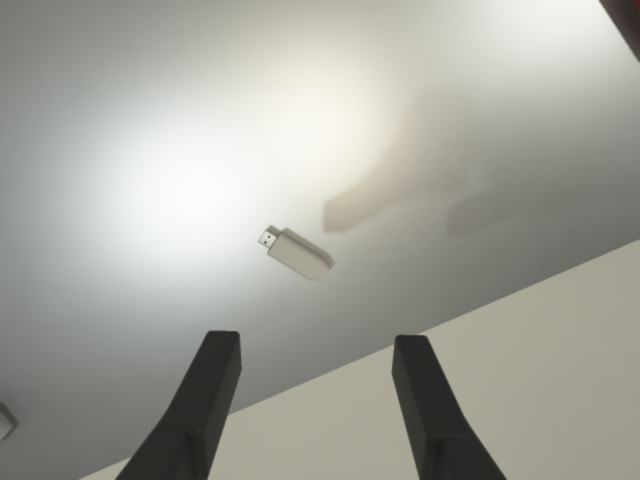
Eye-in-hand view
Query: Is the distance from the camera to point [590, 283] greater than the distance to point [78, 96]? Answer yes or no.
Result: Yes.
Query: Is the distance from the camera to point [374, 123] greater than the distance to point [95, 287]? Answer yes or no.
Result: No.
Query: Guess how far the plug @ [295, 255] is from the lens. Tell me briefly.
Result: I'd say 0.183 m.
